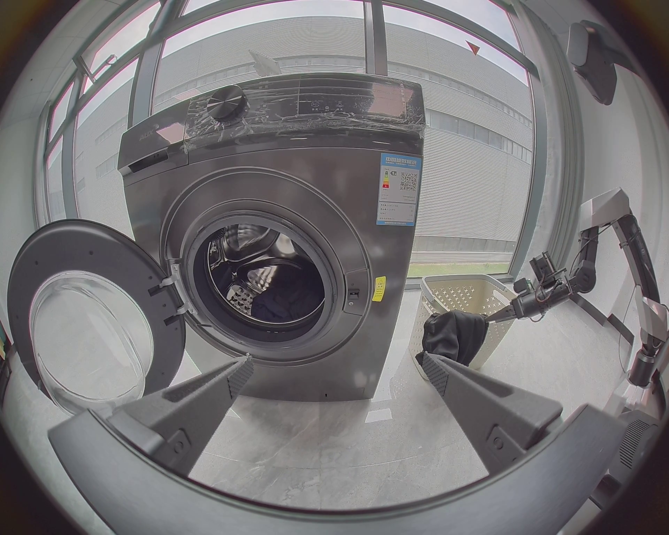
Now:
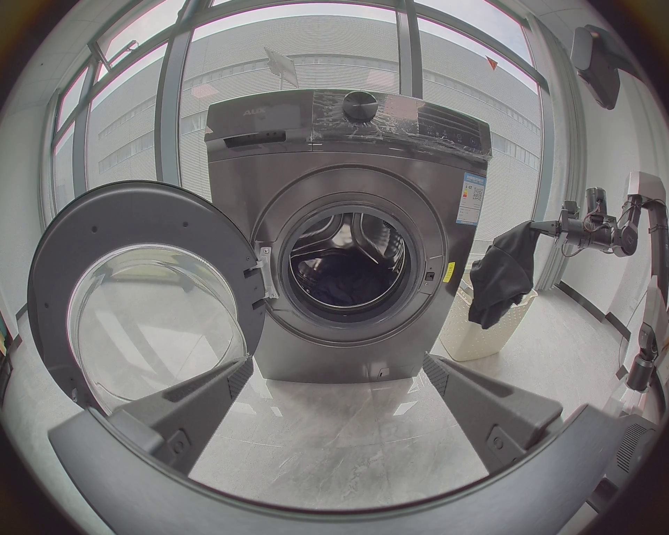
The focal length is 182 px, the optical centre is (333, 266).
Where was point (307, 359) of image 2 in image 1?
[243, 374]
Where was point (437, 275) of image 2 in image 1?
[364, 293]
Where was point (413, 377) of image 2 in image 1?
[370, 399]
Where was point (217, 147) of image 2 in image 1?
[126, 173]
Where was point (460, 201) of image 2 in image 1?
[379, 194]
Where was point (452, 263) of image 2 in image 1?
[381, 278]
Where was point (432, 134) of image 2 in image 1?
[320, 110]
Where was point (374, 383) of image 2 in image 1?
[323, 402]
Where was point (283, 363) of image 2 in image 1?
hidden
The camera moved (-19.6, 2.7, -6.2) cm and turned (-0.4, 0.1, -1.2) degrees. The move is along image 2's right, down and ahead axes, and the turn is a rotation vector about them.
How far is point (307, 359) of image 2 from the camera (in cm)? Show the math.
Same point in image 1: (243, 374)
Lens distortion: too large to triangulate
Estimated depth: about 52.8 cm
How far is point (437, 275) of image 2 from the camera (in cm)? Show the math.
Same point in image 1: (364, 293)
Lens distortion: too large to triangulate
Estimated depth: about 40.9 cm
